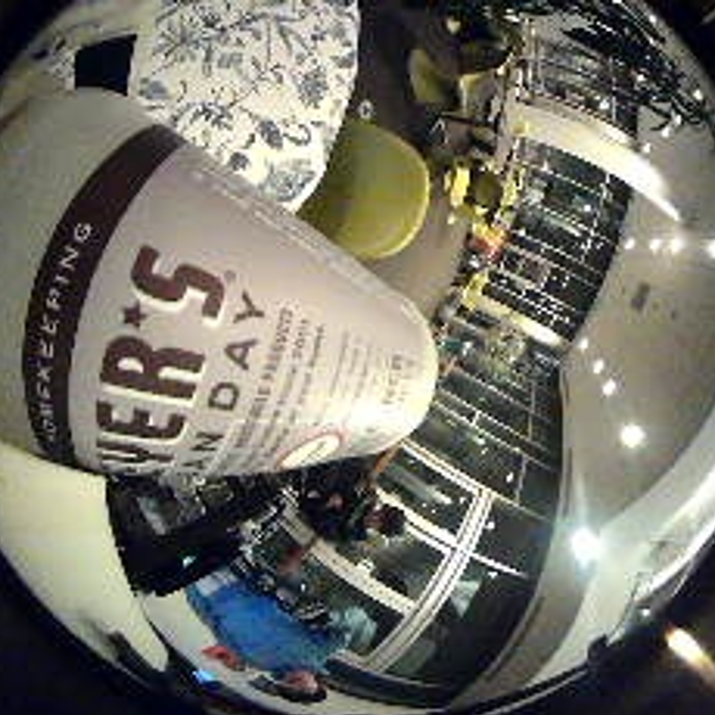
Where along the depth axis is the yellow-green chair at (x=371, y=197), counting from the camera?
681 millimetres
